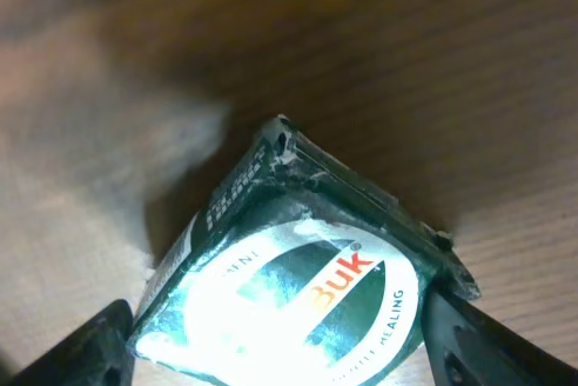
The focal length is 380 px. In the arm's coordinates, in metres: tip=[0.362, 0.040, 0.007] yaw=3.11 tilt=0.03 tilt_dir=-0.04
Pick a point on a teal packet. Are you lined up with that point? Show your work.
Teal packet: at (301, 265)
Going straight down, the gripper lands at: (269, 326)
Error right in the image ≈ 0.006 m
Error up in the image ≈ 0.023 m
Image right, in the arm's axes = (cos(yaw), sin(yaw)) = (cos(3.11), sin(3.11)) = (-1.000, 0.032)
Image up, in the arm's axes = (-sin(yaw), cos(yaw)) = (-0.032, -1.000)
Move = error right × image right + error up × image up = 0.006 × (-1.000, 0.032) + 0.023 × (-0.032, -1.000) = (-0.007, -0.023) m
New position = tip + move = (0.362, 0.040) + (-0.007, -0.023) = (0.355, 0.017) m
Distance to move = √((-0.007)² + (-0.023)²) = 0.024 m
Lined up (within 0.02 m)? 0.024 ≥ 0.02, so no
